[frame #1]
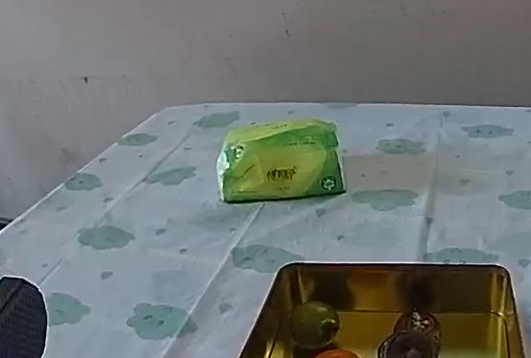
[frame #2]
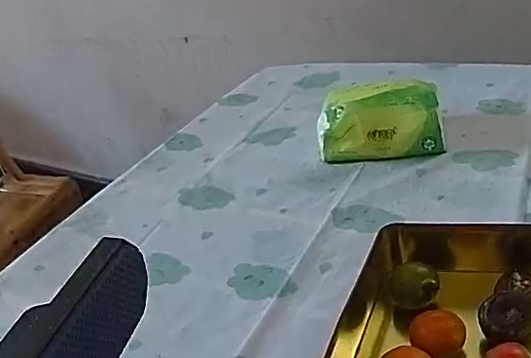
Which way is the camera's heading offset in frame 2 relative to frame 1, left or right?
Left
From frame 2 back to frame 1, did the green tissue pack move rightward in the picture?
No
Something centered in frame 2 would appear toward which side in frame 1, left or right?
Left
